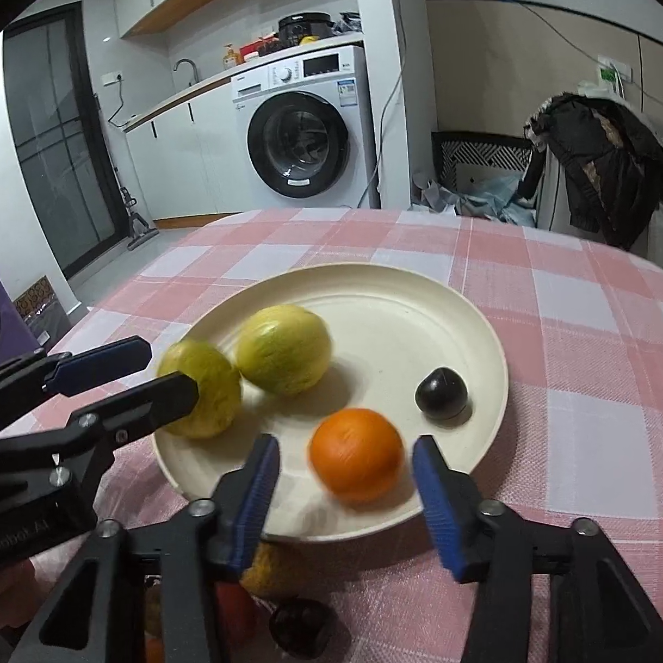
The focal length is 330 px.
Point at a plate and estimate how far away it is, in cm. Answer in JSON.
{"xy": [395, 323], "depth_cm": 21.8}
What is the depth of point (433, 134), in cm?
125.6
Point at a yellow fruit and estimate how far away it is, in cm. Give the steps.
Location: (286, 346)
Opposite edges: (238, 339), (330, 360)
Size in the image = √((330 - 238)² + (360 - 339)²) = 94 px
Real size ≈ 4.8 cm
Depth = focal length · real size / size in the image = 330 · 4.8 / 94 = 16.9 cm
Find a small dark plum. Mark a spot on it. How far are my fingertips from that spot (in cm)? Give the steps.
Where the fingertips would meet: pixel (349, 455), depth ≈ 12.9 cm
Small dark plum: pixel (443, 397), depth ≈ 15.4 cm
Ahead = object depth - fingertip depth = 15.4 - 12.9 = 2.5 cm
Right of the fingertips ≈ 4.5 cm
Down from the fingertips ≈ -2.0 cm
Total distance = √(ahead² + right² + down²) = √(2.5² + 4.5² + (-2.0)²) = 5.5 cm
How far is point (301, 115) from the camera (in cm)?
115.5
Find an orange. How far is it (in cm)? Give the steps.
Location: (355, 451)
Opposite edges: (329, 417), (386, 491)
Size in the image = √((386 - 329)² + (491 - 417)²) = 93 px
Real size ≈ 3.8 cm
Depth = focal length · real size / size in the image = 330 · 3.8 / 93 = 13.5 cm
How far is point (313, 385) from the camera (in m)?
0.18
